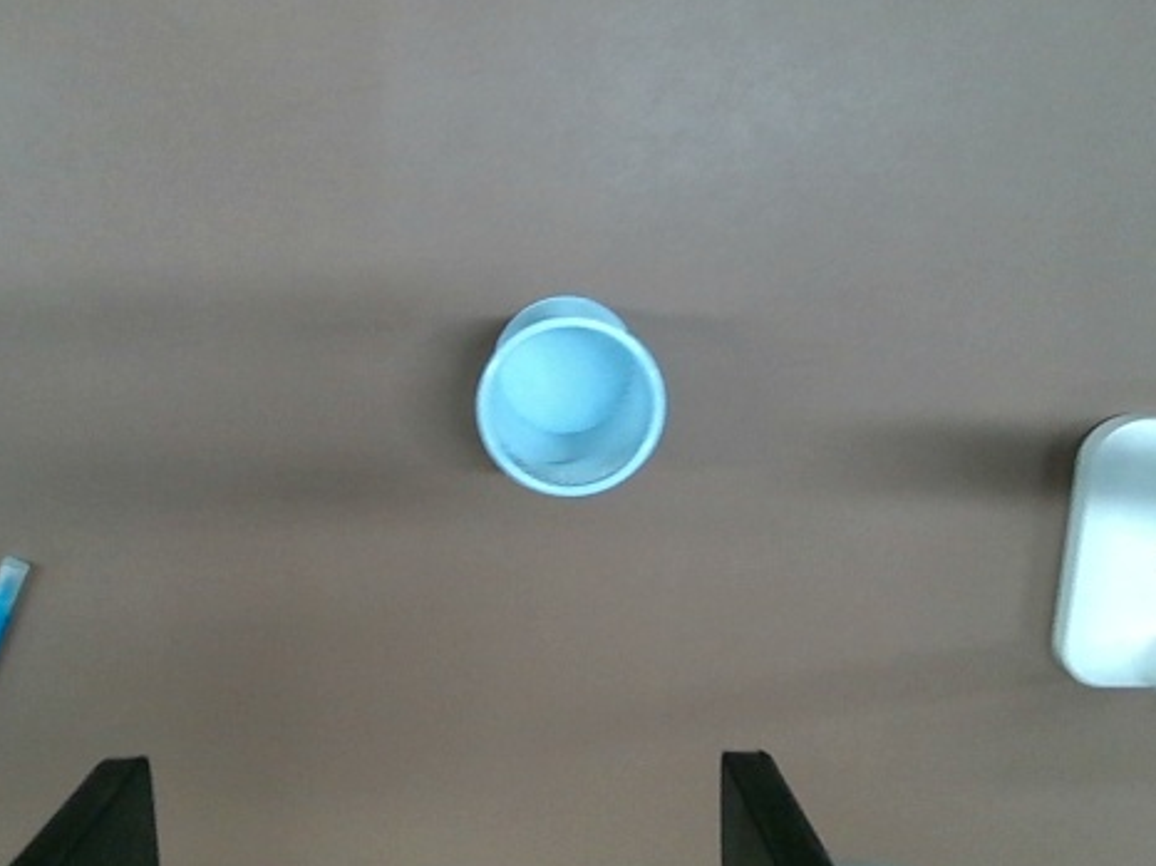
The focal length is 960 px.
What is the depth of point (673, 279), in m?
0.542
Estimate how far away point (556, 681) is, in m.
0.605
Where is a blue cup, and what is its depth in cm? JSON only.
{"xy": [569, 400], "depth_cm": 55.0}
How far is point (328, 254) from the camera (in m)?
0.544
